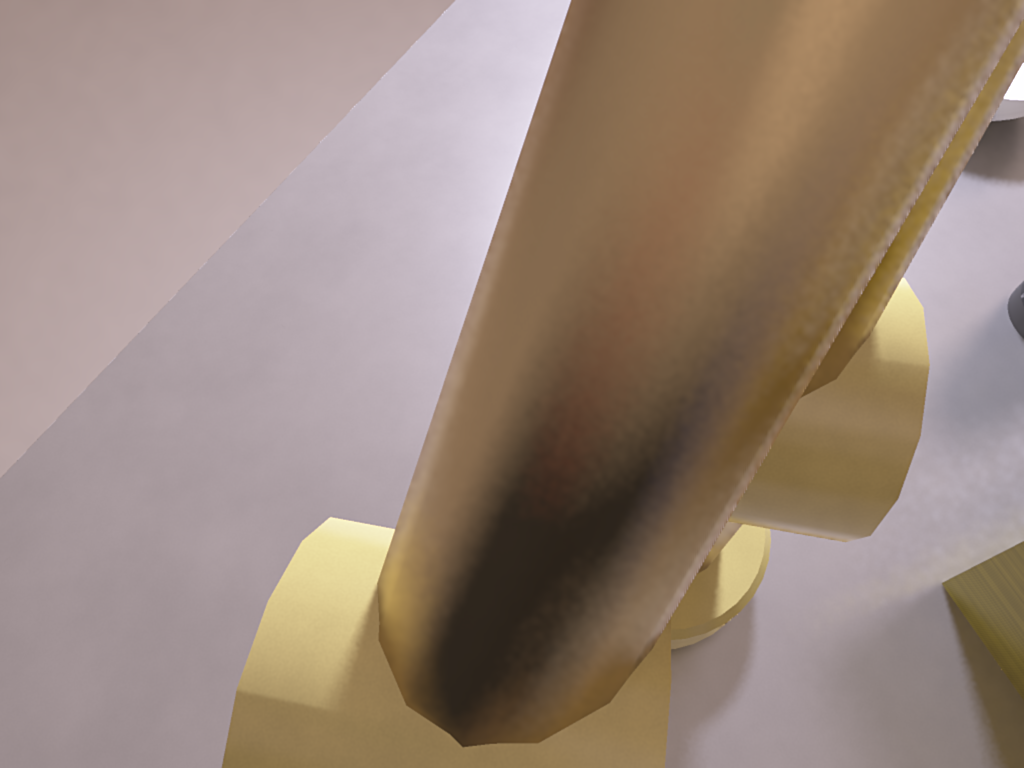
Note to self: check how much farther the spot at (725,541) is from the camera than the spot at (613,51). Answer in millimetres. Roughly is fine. 207
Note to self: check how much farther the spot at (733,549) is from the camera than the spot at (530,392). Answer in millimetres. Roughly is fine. 237
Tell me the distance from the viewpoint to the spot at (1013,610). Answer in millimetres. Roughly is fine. 350
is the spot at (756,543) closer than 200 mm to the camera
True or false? false
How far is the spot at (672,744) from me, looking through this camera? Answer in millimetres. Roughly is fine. 355
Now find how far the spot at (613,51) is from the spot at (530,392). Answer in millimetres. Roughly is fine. 58
